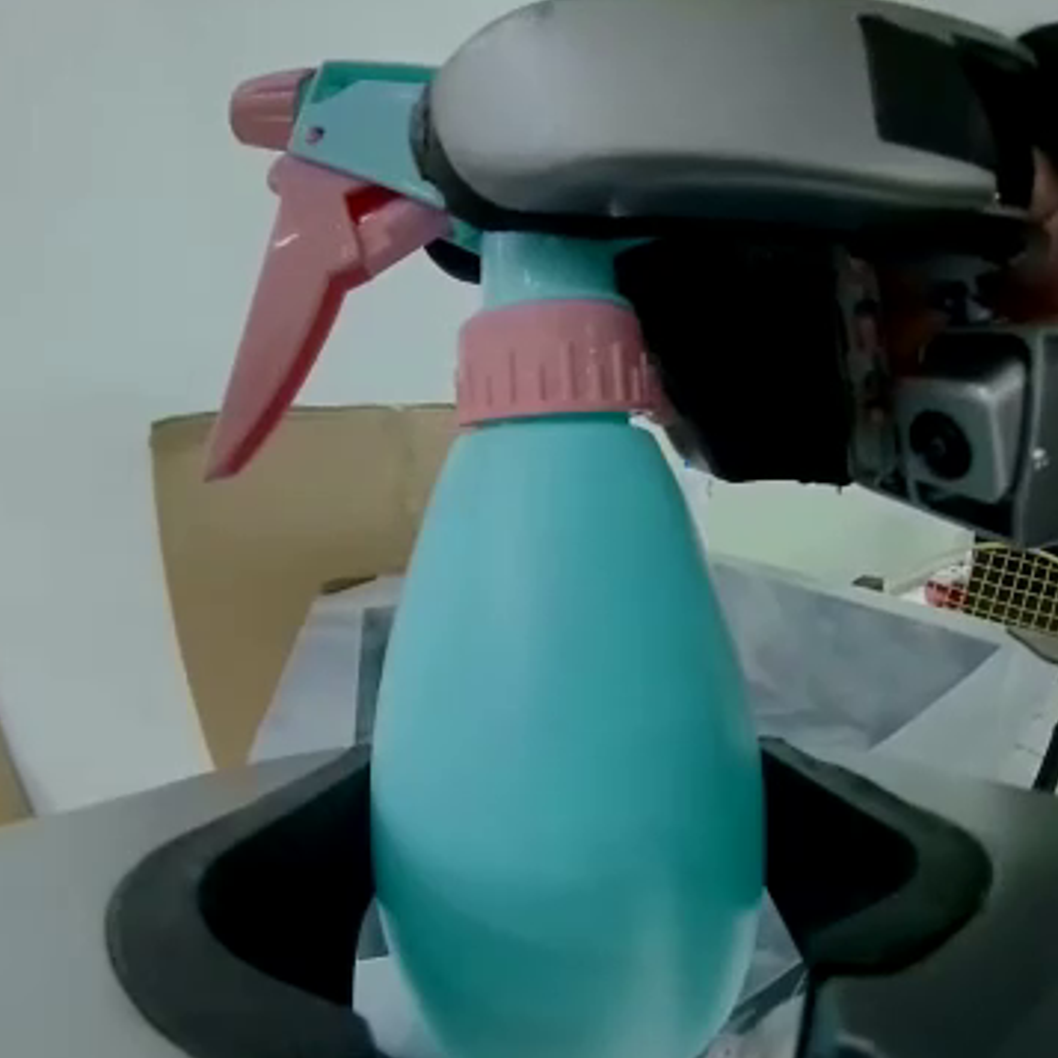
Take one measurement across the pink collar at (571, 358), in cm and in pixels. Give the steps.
Actual span: about 3.1 cm
Opposite edges: (456, 368), (648, 353)
Span in pixels = sqrt((648 - 456)^2 + (368 - 353)^2) = 193 px
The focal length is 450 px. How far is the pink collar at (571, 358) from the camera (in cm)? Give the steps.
Depth = focal length * actual span / span in pixels = 450 * 3.1 / 193 = 7.2 cm
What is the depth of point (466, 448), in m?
0.065
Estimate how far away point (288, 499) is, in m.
0.484
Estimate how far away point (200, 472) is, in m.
0.439
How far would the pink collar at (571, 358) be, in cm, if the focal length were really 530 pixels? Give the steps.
Depth = focal length * actual span / span in pixels = 530 * 3.1 / 193 = 8.5 cm
